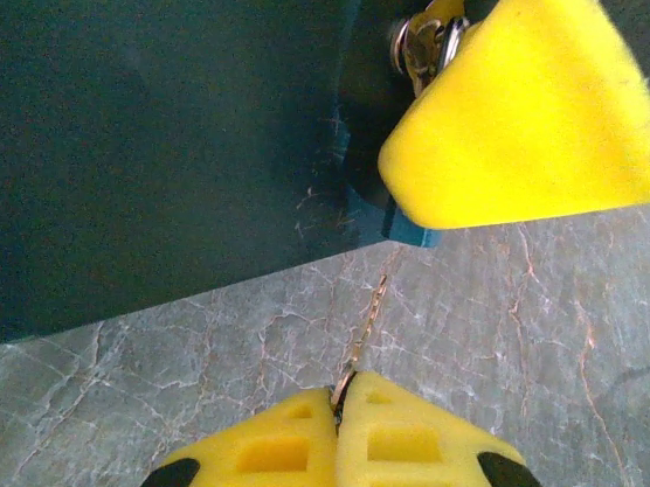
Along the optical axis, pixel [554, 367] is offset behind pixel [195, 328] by 109 millimeters.
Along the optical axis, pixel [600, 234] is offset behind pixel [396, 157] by 320 millimeters.
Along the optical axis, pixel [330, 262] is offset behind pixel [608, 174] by 159 millimeters.
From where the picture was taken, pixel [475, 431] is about 71 millimeters away.
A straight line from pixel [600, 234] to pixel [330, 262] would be 300 millimeters long.
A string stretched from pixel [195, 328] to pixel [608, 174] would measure 144 millimeters.
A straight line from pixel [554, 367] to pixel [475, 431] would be 241 millimeters long.
